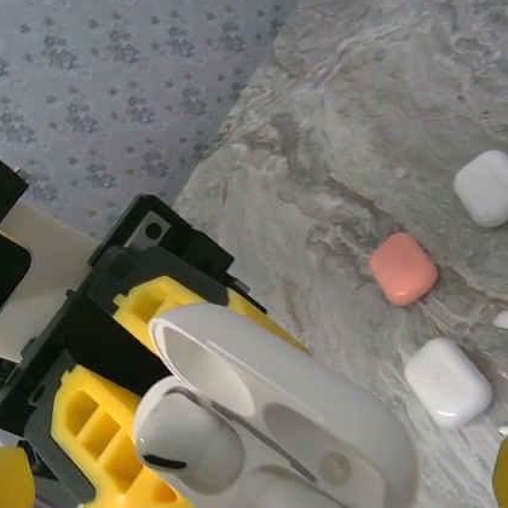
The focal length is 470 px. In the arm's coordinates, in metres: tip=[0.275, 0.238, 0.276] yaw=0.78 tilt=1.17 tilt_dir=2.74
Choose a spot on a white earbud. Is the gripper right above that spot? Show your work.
White earbud: at (182, 439)
Spot straight below the gripper: (271, 466)
Offset right in the image ≈ -0.013 m
Offset up in the image ≈ 0.006 m
Image right, in the arm's axes = (cos(yaw), sin(yaw)) = (cos(0.78), sin(0.78)) = (0.711, 0.703)
Image up, in the arm's axes = (-sin(yaw), cos(yaw)) = (-0.703, 0.711)
Move = offset right × image right + offset up × image up = -0.013 × (0.711, 0.703) + 0.006 × (-0.703, 0.711) = (-0.013, -0.005) m
Goal = tip + move = (0.275, 0.238) + (-0.013, -0.005) = (0.262, 0.233) m
Length of the move = √((-0.013)² + (-0.005)²) = 0.014 m
Lined up (within 0.02 m)? 0.014 < 0.02, so yes
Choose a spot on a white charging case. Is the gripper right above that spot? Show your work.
White charging case: at (351, 445)
Spot straight below the gripper: (271, 466)
Offset right in the image ≈ 0.022 m
Offset up in the image ≈ -0.001 m
Image right, in the arm's axes = (cos(yaw), sin(yaw)) = (cos(0.78), sin(0.78)) = (0.711, 0.703)
Image up, in the arm's axes = (-sin(yaw), cos(yaw)) = (-0.703, 0.711)
Move = offset right × image right + offset up × image up = 0.022 × (0.711, 0.703) + (-0.001) × (-0.703, 0.711) = (0.016, 0.015) m
Goal = tip + move = (0.275, 0.238) + (0.016, 0.015) = (0.291, 0.253) m
Length of the move = √(0.016² + 0.015²) = 0.022 m
Lined up (within 0.02 m)? 0.022 ≥ 0.02, so no
